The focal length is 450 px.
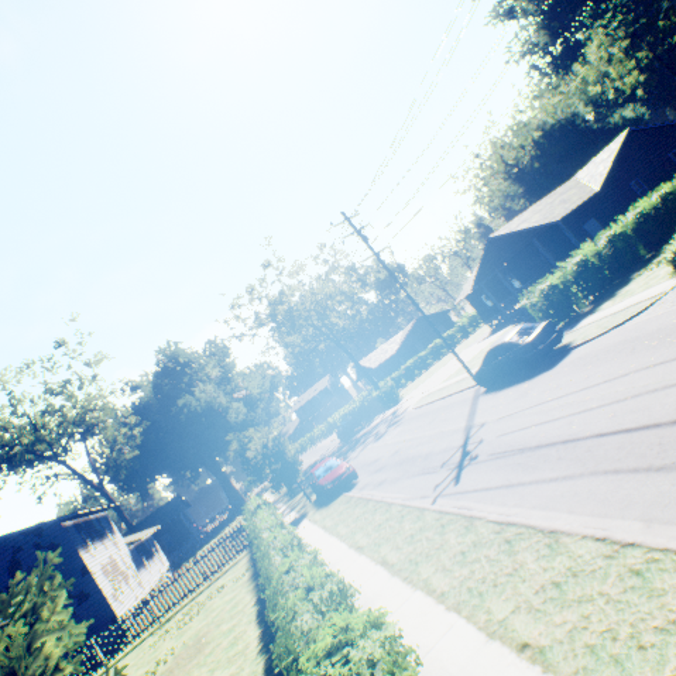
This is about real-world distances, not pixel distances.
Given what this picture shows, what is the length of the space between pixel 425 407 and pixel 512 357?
1193 cm

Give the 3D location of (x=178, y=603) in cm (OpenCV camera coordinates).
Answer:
(-880, 1459, 2503)

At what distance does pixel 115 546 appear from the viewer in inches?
1356

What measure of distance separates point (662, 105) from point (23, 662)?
86.4 metres

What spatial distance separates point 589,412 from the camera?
1072 cm

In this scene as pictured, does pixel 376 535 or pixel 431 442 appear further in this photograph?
pixel 431 442

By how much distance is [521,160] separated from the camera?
212ft

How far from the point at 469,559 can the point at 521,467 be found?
3167 mm

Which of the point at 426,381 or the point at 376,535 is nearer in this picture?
the point at 376,535

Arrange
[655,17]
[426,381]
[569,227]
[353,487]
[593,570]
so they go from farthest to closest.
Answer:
[655,17], [426,381], [569,227], [353,487], [593,570]

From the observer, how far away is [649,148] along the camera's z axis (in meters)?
32.9

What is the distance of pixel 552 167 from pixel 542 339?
53847 millimetres

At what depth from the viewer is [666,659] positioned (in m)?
4.21

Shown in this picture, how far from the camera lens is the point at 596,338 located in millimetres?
16193

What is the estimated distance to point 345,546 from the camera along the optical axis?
13.9m

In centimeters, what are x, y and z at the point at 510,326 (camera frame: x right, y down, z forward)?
(1460, -98, 3868)

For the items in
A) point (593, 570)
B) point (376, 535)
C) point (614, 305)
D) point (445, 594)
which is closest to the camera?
point (593, 570)

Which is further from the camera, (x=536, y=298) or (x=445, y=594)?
(x=536, y=298)

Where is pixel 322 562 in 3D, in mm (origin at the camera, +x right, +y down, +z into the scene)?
(-274, 3857, 7859)

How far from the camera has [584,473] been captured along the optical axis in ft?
27.5

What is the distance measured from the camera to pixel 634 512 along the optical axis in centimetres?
651

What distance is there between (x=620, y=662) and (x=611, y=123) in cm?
6811

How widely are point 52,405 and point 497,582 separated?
5121 centimetres
